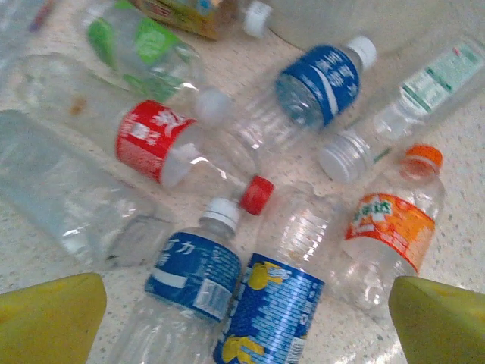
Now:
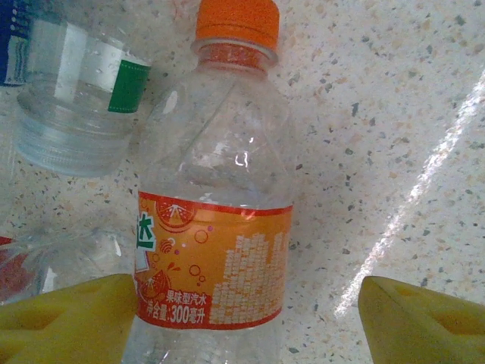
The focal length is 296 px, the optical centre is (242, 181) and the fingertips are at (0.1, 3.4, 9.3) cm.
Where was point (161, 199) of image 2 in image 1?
[398, 198]
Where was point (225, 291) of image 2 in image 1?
[414, 245]
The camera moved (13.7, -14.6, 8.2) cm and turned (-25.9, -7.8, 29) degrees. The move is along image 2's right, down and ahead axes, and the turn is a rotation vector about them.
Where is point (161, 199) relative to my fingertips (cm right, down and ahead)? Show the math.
Match in image 1: (398, 198)
Lens distortion: small
With the camera's turn undone = (398, 198) rotated by (25.9, 7.8, -29) degrees = (430, -57)
Parallax in x = 430 - 161 = 269 px
Pixels from centre = 430 - 242 = 188 px
Depth = (focal length · move right - pixels from centre · move ahead) / parallax = (296 · 13.7 - 188 · 8.2) / 269 = (4055.2 - 1541.6) / 269 = 2513.6 / 269 = 9.3 cm
Right of the camera = (x - centre x) · depth / focal length = (161 - 242) · 9.3 / 296 = -2.5 cm
Down from the camera = (y - centre y) · depth / focal length = (199 - 181) · 9.3 / 296 = 0.6 cm
From the fingertips = (right, down, depth) - fingertips = (-2.5, 0.6, 9.3) - (0.1, 3.4, 9.3) = (-2.6, -2.8, 0.0) cm
Between the fingers? no
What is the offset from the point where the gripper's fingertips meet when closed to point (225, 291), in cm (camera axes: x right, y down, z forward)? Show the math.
Match in image 1: (414, 245)
Lens distortion: small
With the camera's turn undone = (414, 245) rotated by (25.9, 7.8, -29) degrees = (463, -8)
Parallax in y = -8 - 291 = -299 px
Pixels from centre = -8 - 181 = -189 px
Depth = (focal length · move down - pixels from centre · move ahead) / parallax = (296 · (-14.6) - (-189) · 8.2) / (-299) = (-4321.6 - (-1549.8)) / (-299) = -2771.8 / (-299) = 9.3 cm
Right of the camera = (x - centre x) · depth / focal length = (225 - 242) · 9.3 / 296 = -0.5 cm
Down from the camera = (y - centre y) · depth / focal length = (291 - 181) · 9.3 / 296 = 3.5 cm
From the fingertips = (right, down, depth) - fingertips = (-0.5, 3.5, 9.3) - (0.1, 3.4, 9.3) = (-0.6, 0.1, 0.0) cm
Between the fingers? yes
